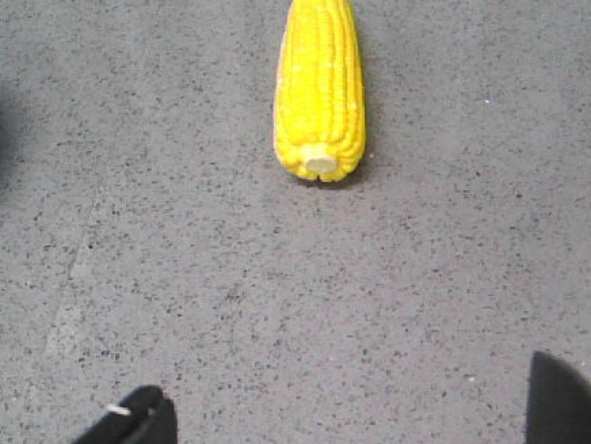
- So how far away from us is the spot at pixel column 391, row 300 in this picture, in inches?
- 12.9 inches.
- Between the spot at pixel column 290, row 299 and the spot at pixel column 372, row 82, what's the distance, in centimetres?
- 17.6 centimetres.
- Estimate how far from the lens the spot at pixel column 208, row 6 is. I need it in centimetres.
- 49.8 centimetres.
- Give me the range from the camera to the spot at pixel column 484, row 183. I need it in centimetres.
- 37.7 centimetres.
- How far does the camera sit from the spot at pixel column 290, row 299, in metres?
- 0.332 metres.
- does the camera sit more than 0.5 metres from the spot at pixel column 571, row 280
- No.
